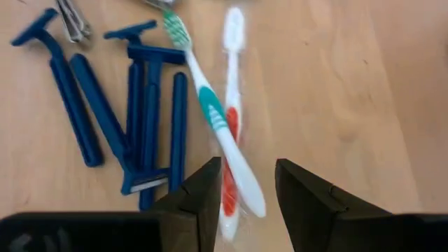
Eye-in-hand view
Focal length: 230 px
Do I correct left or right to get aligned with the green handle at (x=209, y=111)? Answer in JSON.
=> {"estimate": "left"}
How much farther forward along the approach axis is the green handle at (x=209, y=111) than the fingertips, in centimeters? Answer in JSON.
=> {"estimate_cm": 5.0}
